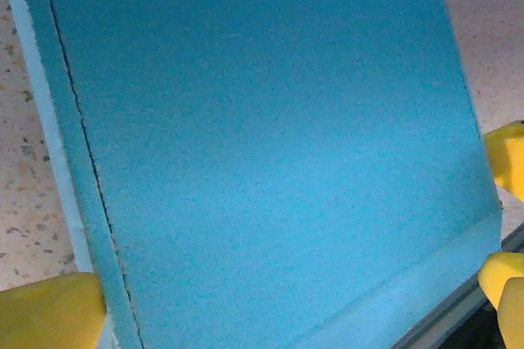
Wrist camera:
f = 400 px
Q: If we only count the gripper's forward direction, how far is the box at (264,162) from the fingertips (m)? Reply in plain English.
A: The forward offset of the box at (264,162) from the gripper's fingertips along the tool axis is 0.042 m.
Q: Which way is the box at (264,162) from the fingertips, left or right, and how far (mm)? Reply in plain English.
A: To be in line with the box at (264,162), the fingertips should slide 11 mm to the left.
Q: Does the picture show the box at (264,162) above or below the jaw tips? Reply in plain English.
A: In the picture, the box at (264,162) is above the jaw tips.
